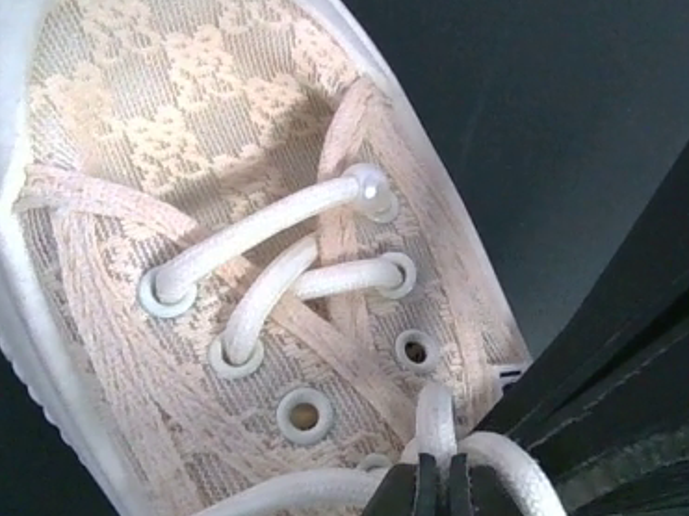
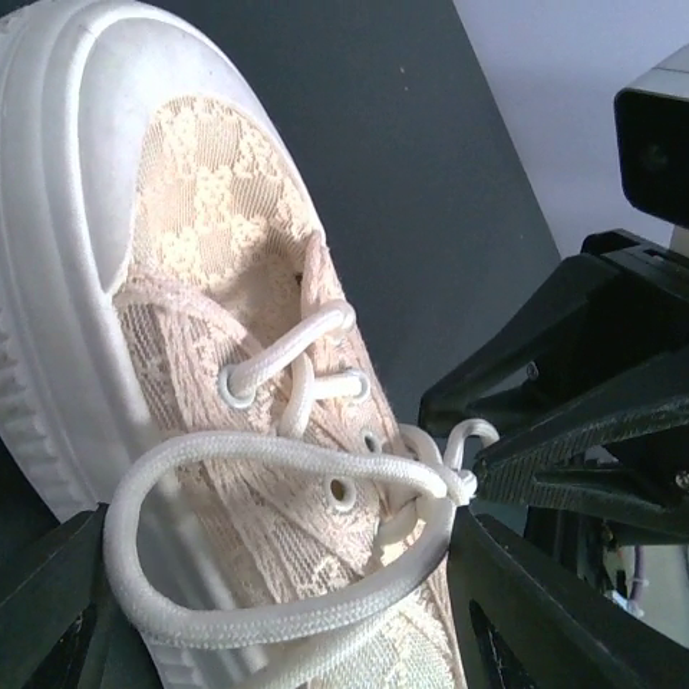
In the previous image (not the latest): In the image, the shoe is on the left.
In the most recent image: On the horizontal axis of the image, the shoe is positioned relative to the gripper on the left.
